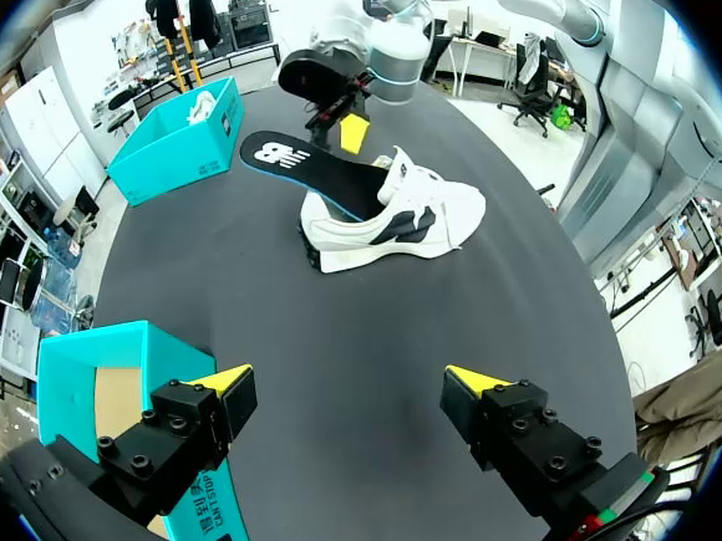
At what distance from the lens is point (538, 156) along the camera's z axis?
6.126 feet

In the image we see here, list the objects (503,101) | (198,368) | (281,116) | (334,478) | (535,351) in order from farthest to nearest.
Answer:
(503,101) > (281,116) > (535,351) > (198,368) > (334,478)

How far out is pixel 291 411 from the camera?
272mm

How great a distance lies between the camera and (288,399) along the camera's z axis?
0.278 m

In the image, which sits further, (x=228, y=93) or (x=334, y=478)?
(x=228, y=93)

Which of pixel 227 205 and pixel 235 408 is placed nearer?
pixel 235 408

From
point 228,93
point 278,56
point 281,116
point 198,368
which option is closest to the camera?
point 198,368

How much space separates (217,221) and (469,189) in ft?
1.440

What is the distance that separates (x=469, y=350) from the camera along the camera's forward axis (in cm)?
31.0

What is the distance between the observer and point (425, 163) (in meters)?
0.503

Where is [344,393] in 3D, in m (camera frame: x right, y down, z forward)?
(-0.019, 0.145, 0.285)

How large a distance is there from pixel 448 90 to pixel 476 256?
3193mm

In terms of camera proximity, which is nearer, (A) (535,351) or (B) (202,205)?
(A) (535,351)

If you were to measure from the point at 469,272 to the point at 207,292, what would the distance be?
0.397 metres

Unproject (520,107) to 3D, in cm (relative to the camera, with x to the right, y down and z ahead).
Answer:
(179.5, -179.8, 209.6)

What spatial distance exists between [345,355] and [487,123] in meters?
2.692

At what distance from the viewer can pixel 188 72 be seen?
189.0 cm

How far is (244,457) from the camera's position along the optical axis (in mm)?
236

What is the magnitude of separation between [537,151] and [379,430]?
2.704 metres

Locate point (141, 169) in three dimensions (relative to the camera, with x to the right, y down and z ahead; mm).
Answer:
(-490, -229, 403)

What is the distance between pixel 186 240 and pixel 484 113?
2959 millimetres

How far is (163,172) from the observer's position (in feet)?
1.434

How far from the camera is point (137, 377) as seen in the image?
0.866 ft
